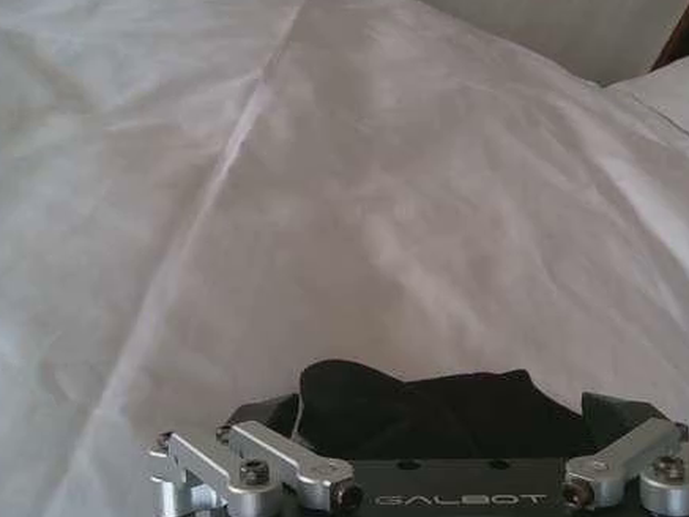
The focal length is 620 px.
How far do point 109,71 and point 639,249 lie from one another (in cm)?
42.2

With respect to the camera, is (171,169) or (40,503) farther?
(171,169)

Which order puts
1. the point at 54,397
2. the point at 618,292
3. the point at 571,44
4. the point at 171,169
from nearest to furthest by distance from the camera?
the point at 54,397
the point at 171,169
the point at 618,292
the point at 571,44

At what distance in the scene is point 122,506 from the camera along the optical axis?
18.6 cm

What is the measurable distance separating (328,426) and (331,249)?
0.136 metres

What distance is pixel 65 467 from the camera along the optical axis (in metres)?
0.189

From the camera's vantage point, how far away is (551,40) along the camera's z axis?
312.9 centimetres

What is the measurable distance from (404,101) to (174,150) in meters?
0.306

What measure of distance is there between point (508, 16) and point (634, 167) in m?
2.680

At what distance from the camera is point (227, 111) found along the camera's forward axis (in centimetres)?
43.7

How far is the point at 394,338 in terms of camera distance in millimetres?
301

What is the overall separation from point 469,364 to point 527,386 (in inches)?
1.20

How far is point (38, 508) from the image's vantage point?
0.179 metres

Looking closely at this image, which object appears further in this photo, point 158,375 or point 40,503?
point 158,375

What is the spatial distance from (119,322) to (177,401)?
0.039 meters

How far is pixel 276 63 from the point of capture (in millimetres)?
543

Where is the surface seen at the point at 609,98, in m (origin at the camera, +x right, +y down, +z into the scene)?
(0.520, -0.315, 1.177)

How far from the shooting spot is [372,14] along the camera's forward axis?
35.26 inches

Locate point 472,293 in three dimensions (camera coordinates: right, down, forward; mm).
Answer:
(74, 20, 353)

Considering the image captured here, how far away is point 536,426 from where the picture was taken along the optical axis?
27.1 cm

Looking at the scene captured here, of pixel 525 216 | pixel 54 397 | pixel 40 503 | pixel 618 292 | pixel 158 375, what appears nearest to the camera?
pixel 40 503

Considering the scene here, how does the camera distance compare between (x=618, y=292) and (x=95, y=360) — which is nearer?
(x=95, y=360)

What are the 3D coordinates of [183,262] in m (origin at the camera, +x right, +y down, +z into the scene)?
(-0.068, 0.002, 0.276)
